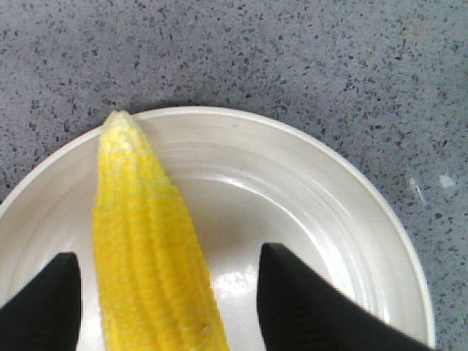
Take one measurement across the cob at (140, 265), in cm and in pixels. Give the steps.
Actual size ≈ 3.8 cm
Endpoints: (97, 276), (201, 250)
Apparent size = sqrt((201 - 97)^2 + (276 - 250)^2) = 107 px
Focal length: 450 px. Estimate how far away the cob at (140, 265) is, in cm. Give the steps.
Distance from the camera = focal length * actual size / apparent size = 450 * 3.8 / 107 = 16.0 cm
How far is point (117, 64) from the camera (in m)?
0.217
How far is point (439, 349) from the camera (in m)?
0.217
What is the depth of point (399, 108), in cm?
22.2
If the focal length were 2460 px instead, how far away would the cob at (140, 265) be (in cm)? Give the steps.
Distance from the camera = focal length * actual size / apparent size = 2460 * 3.8 / 107 = 87.4 cm
